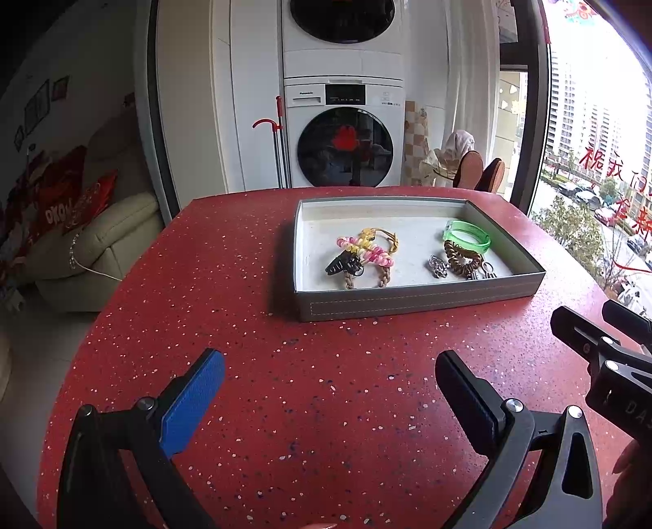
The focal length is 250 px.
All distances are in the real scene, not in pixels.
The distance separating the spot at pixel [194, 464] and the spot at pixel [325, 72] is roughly 134 centimetres.
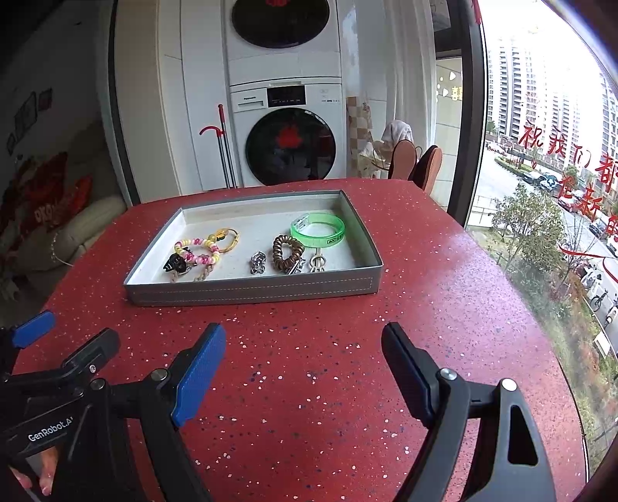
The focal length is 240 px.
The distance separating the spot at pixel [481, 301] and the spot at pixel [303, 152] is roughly 119 centimetres.
